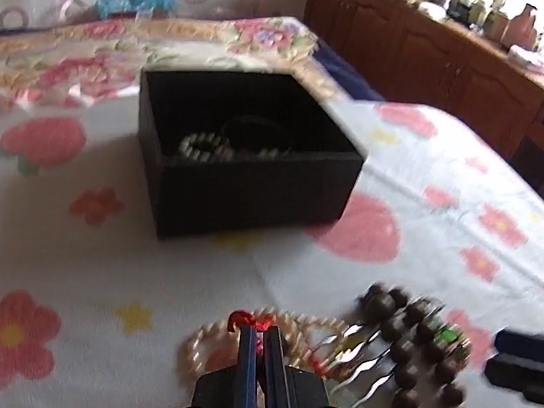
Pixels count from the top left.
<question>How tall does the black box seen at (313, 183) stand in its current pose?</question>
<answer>I'd say 2.2 in.</answer>
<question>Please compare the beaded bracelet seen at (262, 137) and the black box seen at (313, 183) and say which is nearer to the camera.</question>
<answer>Going with the black box.</answer>
